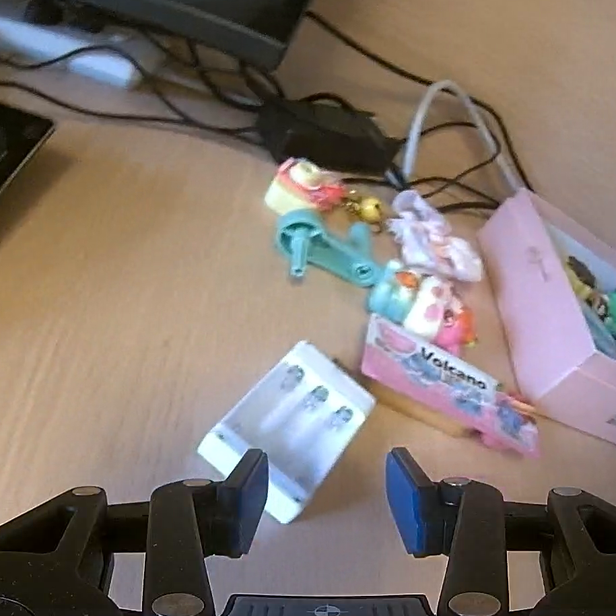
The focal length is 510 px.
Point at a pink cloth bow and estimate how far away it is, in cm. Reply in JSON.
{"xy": [435, 237], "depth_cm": 34.5}
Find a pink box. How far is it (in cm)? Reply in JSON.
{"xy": [560, 324], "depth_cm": 30.9}
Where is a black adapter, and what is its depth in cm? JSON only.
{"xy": [324, 132], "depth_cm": 35.3}
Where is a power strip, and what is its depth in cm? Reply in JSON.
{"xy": [55, 38], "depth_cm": 29.7}
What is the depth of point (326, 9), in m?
0.35
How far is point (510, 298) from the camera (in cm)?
36.9
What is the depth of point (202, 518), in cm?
9.4
